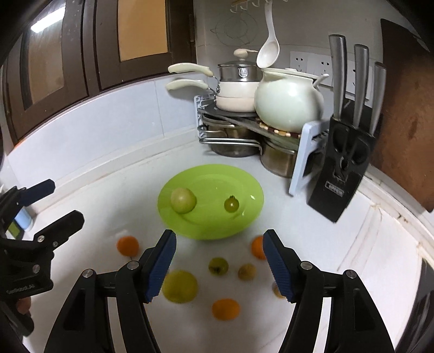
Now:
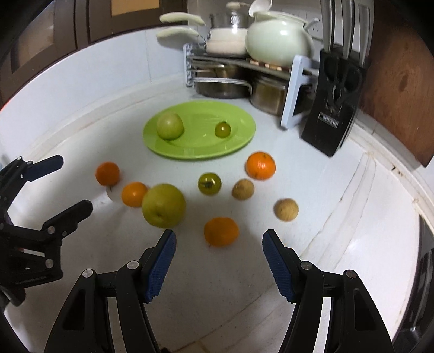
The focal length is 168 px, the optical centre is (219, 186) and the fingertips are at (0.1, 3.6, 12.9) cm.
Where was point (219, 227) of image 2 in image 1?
[225, 307]
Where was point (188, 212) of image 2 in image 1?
[198, 291]
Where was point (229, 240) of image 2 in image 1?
[233, 317]
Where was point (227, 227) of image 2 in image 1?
[231, 310]
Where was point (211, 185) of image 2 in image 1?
[220, 270]
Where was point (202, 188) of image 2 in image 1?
[212, 271]
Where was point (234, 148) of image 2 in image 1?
[242, 229]
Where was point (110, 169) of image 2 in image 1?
[130, 244]
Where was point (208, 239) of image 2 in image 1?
[215, 315]
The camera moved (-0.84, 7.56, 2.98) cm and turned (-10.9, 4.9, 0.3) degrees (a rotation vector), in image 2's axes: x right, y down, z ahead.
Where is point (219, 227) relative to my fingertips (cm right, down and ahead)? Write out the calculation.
In image 1: (225, 307)
Lens distortion: too large to triangulate
Depth by eye ~ 16.3 cm
Right of the camera = (x - centre x) * depth / focal length = (219 - 219) * 16.3 / 168 = 0.0 cm
Down from the camera = (y - centre y) * depth / focal length = (227 - 186) * 16.3 / 168 = 4.0 cm
From the fingertips = (right, down, depth) - fingertips = (0.0, 4.0, 16.3) - (0.1, 3.6, 12.9) = (-0.1, 0.4, 3.4) cm
Between the fingers? no
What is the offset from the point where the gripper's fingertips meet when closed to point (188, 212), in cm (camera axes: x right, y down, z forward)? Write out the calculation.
In image 1: (198, 291)
Lens distortion: too large to triangulate
Depth by eye ~ 20.3 cm
Right of the camera ~ -3.9 cm
Down from the camera ~ 3.2 cm
From the fingertips = (right, down, depth) - fingertips = (-3.9, 3.2, 20.3) - (0.1, 3.6, 12.9) = (-4.0, -0.4, 7.4) cm
Between the fingers? no
